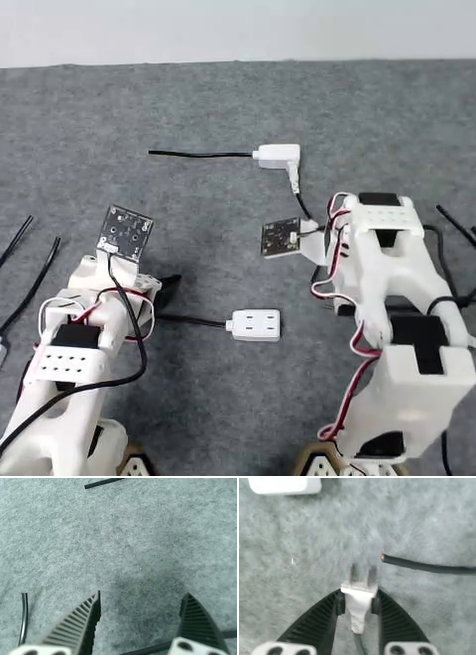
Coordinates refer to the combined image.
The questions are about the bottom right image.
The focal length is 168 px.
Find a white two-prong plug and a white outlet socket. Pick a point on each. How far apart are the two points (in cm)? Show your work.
White two-prong plug: at (358, 588), depth ≈ 12.1 cm
White outlet socket: at (283, 485), depth ≈ 10.0 cm
Offset in the image plane ≈ 7.8 cm
Depth offset = 12.1 - 10.0 = 2.1 cm
Straight-line distance = √(offset in the image plane² + depth offset²) = √(7.8² + 2.1²) = 8.1 cm
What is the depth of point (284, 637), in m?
0.083
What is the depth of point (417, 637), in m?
0.084
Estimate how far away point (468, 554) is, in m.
0.113
